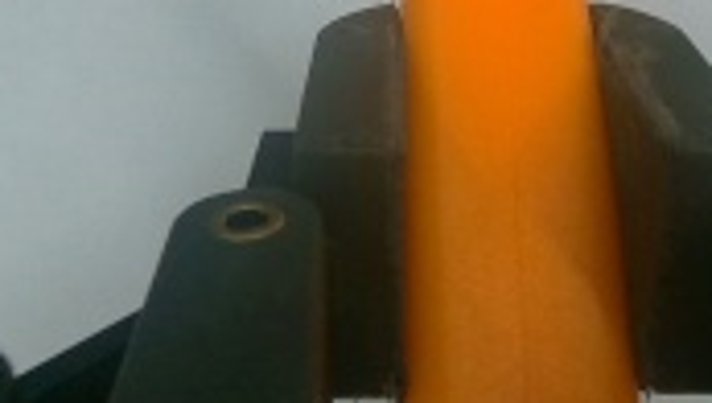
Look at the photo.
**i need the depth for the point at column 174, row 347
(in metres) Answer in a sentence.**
The distance between the lens and the point at column 174, row 347 is 0.063 m.

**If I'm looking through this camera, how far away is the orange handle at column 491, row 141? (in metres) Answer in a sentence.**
Seen from the camera, the orange handle at column 491, row 141 lies at a depth of 0.089 m.

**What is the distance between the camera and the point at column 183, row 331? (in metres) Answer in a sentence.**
The camera sees the point at column 183, row 331 at a depth of 0.064 m.

